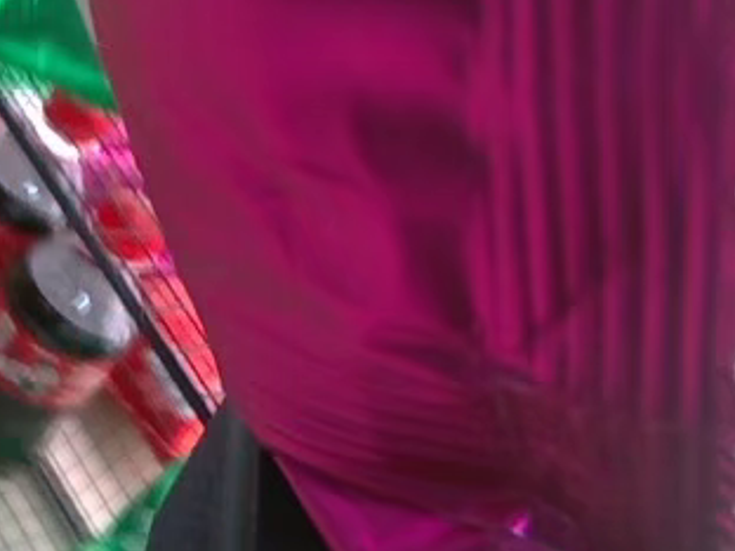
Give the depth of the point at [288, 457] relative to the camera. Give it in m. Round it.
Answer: 0.06
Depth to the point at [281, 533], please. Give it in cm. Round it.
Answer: 6
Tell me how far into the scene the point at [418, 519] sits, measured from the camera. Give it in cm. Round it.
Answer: 6
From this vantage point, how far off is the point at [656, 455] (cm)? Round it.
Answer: 6
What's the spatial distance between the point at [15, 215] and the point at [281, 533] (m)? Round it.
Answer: 0.36
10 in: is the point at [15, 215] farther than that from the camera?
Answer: yes
